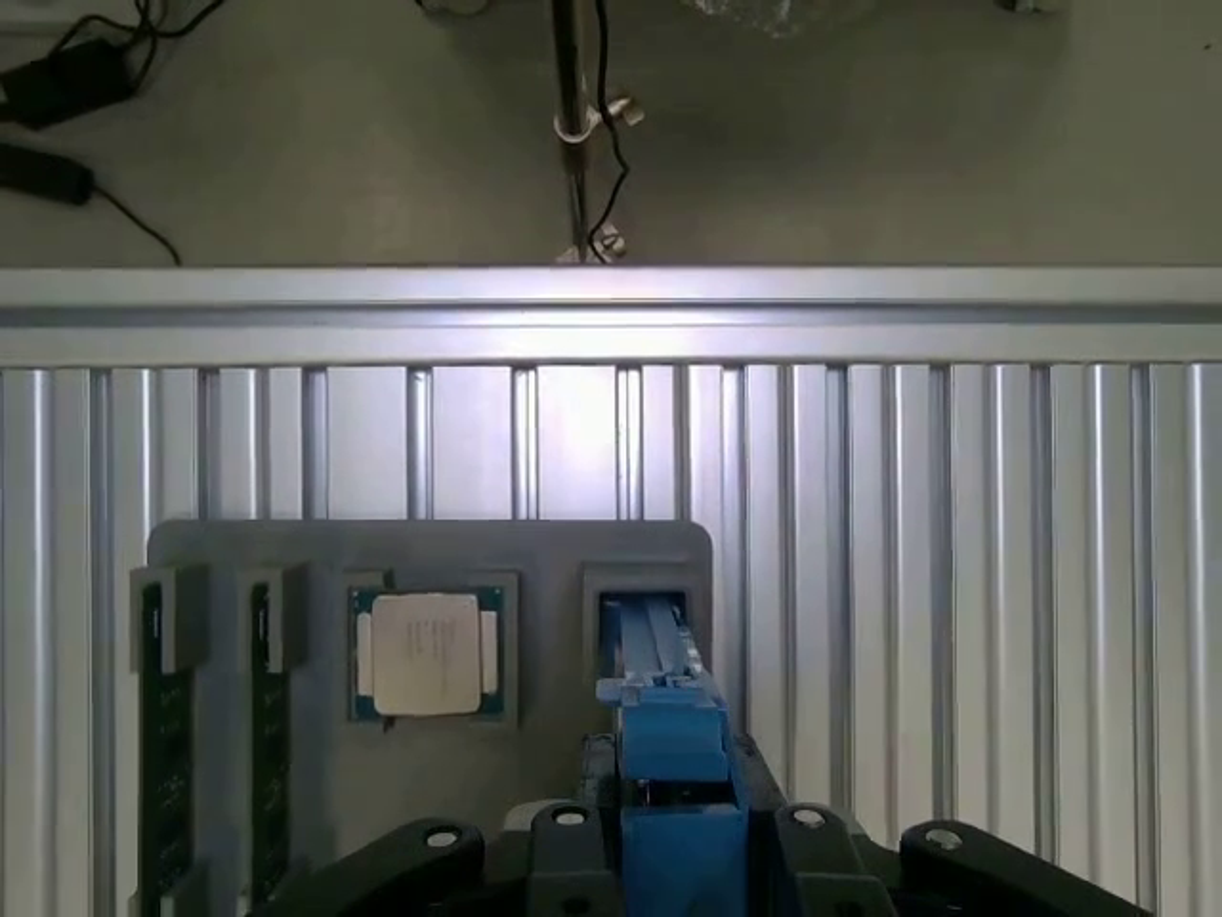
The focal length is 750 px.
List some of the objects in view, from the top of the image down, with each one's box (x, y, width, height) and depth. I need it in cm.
black power adapter: [0, 38, 137, 92], 108.5 cm
black power adapter: [0, 143, 181, 123], 109.1 cm
gray plastic tray: [149, 520, 563, 395], 27.2 cm
green RAM module: [137, 583, 58, 334], 25.6 cm
green RAM module: [248, 583, 42, 323], 25.7 cm

